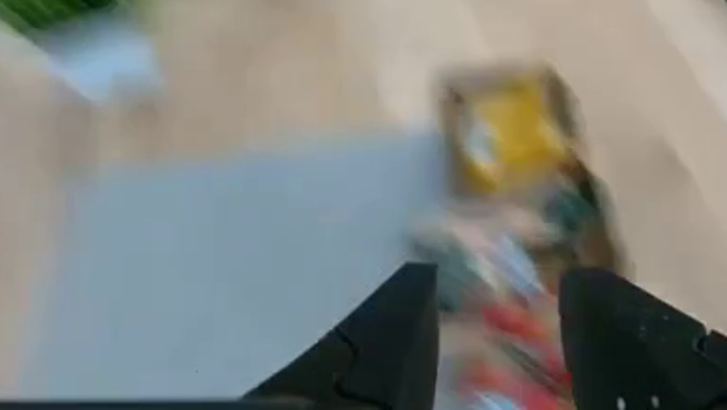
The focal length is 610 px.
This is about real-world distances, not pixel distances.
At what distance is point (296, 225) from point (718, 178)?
0.926 feet

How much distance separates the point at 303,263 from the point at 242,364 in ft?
0.227

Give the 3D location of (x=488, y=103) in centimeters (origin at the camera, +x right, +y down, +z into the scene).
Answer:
(7.7, -6.1, 35.9)

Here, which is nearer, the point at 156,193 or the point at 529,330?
the point at 529,330

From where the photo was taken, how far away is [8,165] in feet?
1.530

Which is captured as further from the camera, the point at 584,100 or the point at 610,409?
the point at 584,100

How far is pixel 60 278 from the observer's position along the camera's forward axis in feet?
1.351

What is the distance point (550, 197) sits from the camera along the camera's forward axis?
0.306m

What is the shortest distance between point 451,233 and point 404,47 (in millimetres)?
211

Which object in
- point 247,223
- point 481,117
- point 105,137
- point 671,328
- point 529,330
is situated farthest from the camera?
point 105,137

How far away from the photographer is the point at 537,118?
33.2cm

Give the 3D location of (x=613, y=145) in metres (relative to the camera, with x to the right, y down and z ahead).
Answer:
(0.175, -0.042, 0.402)

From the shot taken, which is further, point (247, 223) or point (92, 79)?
point (92, 79)

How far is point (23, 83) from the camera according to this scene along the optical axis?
0.510m

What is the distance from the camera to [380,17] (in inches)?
19.52

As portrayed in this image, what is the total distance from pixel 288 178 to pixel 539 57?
0.690 ft

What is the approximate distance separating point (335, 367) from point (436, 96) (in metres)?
0.396

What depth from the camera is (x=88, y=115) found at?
0.482 meters

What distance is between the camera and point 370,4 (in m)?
0.505

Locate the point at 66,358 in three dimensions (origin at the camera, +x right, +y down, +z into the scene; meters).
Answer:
(-0.172, 0.089, 0.383)

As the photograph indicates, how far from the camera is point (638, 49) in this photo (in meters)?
0.441

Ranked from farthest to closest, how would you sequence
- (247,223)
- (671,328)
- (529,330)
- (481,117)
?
(247,223), (481,117), (529,330), (671,328)

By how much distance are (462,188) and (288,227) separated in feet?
0.402
